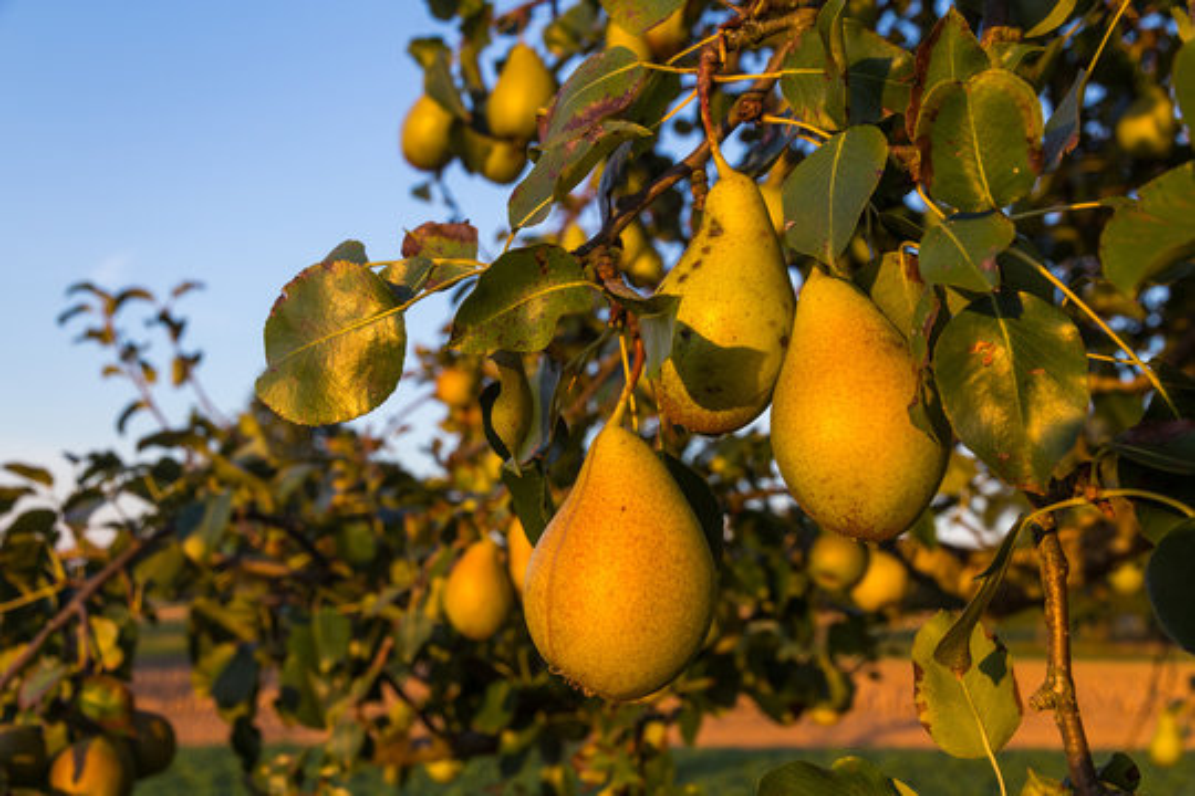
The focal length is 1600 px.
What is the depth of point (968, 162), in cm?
54.8
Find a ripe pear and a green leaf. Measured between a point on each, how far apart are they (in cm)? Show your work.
Ripe pear: pixel (726, 312), depth ≈ 57.4 cm
Green leaf: pixel (1014, 385), depth ≈ 53.3 cm
Gap across the image ≈ 9.6 cm
Depth gap = 57.4 − 53.3 = 4.1 cm
Total distance = √(gap across the image² + depth gap²) = √(9.6² + 4.1²) = 10.4 cm
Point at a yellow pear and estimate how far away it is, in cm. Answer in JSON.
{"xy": [620, 575], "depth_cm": 56.8}
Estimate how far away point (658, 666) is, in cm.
56.9
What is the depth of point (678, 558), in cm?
57.6
